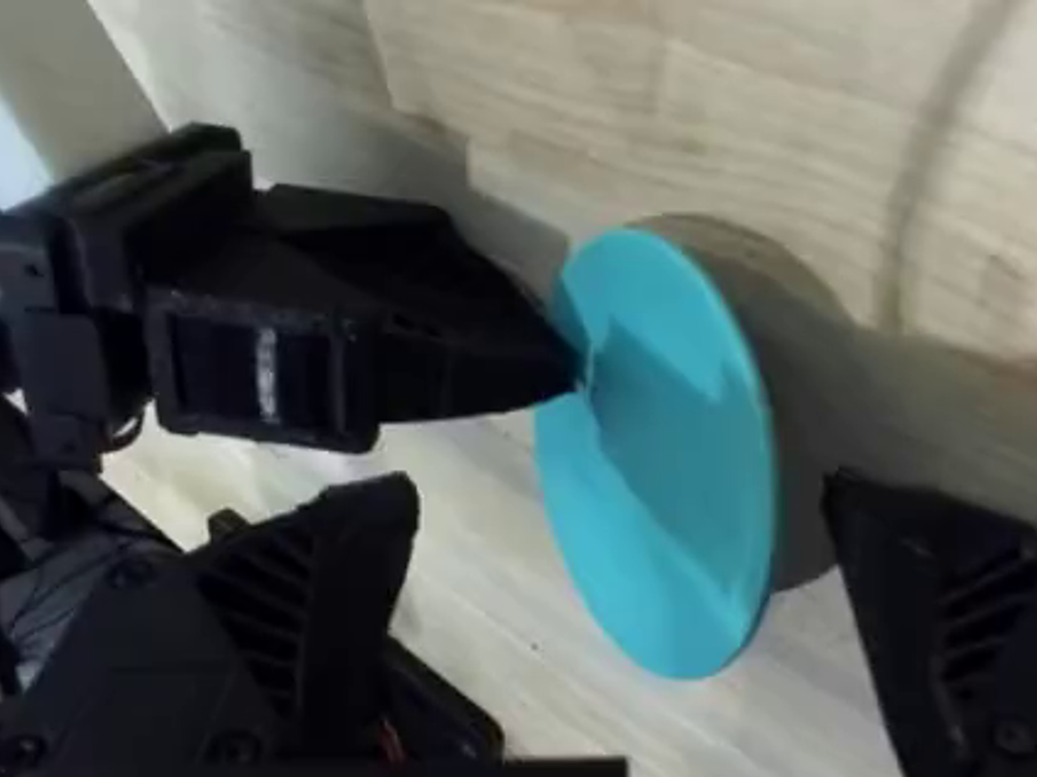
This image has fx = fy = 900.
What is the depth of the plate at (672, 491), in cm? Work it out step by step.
Actual span ≈ 11.1 cm
Edges: (657, 236), (657, 672)
Span in the image = 672 - 236 = 436 px
Distance = focal length × actual span / span in the image = 900 × 11.1 / 436 = 22.9 cm
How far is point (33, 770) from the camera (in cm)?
11.3
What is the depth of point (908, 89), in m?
0.180
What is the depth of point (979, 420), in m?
0.199
